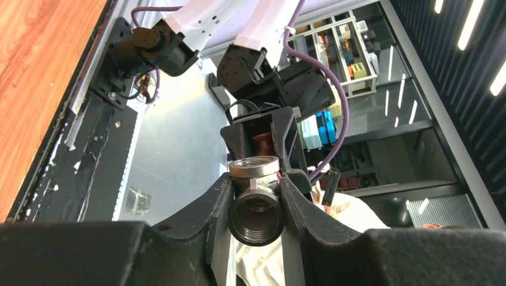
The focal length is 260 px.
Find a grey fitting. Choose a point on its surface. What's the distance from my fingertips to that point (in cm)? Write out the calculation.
Where the fingertips would meet: at (256, 177), depth ≈ 14.9 cm
Grey fitting: at (255, 211), depth ≈ 11.1 cm
Ahead = object depth - fingertip depth = 11.1 - 14.9 = -3.8 cm
Right of the fingertips ≈ 0.0 cm
Down from the fingertips ≈ 1.0 cm
Straight-line distance = sqrt(ahead^2 + right^2 + down^2) = sqrt((-3.8)^2 + 0.0^2 + 1.0^2) = 3.9 cm
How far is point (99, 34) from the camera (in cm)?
46.7
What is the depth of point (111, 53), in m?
0.467
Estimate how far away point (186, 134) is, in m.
0.675
